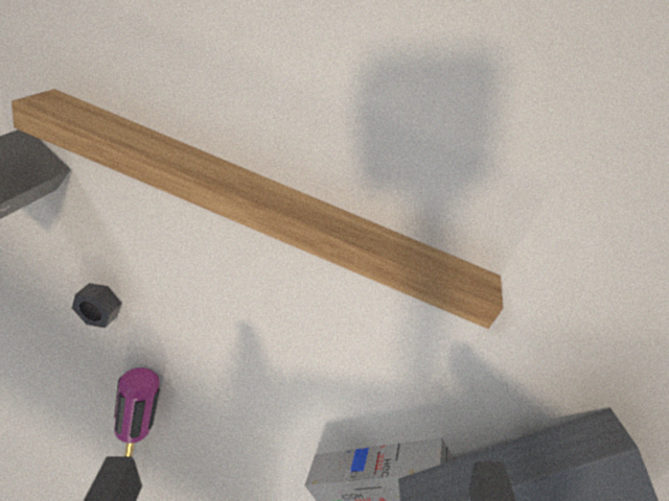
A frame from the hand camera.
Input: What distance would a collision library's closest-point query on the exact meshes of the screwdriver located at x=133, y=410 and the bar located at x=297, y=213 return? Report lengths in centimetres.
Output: 12.5cm
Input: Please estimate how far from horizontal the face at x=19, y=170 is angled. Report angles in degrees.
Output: 90 deg
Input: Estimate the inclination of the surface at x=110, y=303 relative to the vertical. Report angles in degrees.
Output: 0 deg
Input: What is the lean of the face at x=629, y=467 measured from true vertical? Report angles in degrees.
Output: 76 deg
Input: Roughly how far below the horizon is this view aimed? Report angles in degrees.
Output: 56 deg
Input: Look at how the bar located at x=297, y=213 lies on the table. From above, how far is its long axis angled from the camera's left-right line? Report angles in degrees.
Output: 18 deg
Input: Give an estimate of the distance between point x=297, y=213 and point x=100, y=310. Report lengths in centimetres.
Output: 12.6cm
